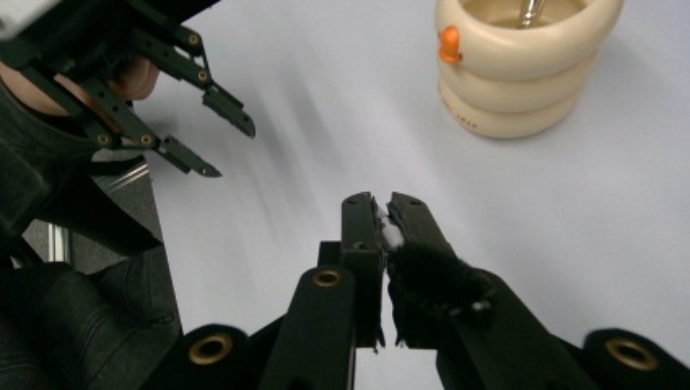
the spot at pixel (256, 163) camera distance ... 33 centimeters
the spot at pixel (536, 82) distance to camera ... 21 centimeters
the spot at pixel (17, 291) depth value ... 36 centimeters
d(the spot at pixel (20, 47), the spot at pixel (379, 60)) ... 26 centimeters
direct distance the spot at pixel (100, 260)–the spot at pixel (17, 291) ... 83 centimeters
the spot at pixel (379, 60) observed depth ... 34 centimeters
